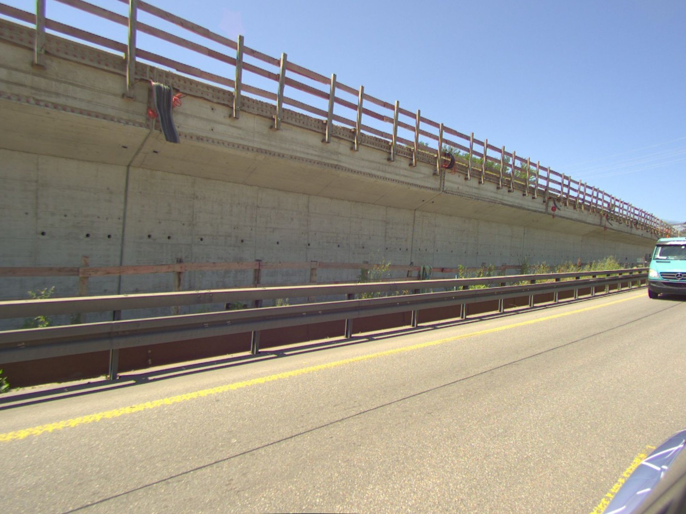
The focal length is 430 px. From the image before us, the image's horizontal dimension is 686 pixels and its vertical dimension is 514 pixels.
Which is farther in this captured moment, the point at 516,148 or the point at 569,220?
the point at 569,220

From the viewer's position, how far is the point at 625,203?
109ft

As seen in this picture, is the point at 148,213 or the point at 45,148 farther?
the point at 148,213

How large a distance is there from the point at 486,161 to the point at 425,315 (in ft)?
28.9

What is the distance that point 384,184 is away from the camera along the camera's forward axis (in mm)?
13030

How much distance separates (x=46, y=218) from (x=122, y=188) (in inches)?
58.4

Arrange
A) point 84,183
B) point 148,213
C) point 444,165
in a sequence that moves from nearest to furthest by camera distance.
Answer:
point 84,183 < point 148,213 < point 444,165

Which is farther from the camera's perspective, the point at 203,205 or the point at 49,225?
the point at 203,205

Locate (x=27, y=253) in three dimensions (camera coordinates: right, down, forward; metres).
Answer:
(-5.69, -0.06, 7.30)

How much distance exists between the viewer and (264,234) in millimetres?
10998

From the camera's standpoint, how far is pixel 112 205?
27.2ft

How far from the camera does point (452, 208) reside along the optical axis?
16921mm

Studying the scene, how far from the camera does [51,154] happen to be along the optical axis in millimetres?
7446

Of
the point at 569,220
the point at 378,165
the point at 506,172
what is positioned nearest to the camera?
the point at 378,165

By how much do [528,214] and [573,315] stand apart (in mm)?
10898

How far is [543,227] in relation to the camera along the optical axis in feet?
80.3

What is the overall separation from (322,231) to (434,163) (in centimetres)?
478

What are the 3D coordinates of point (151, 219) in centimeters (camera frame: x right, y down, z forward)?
(-411, -78, 884)

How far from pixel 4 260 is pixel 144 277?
247 centimetres

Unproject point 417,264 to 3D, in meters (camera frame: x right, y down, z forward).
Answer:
(2.73, 0.26, 15.92)

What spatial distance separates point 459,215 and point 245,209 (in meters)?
10.3

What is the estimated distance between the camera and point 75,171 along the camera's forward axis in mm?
7752

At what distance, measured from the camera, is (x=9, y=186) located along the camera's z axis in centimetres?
705
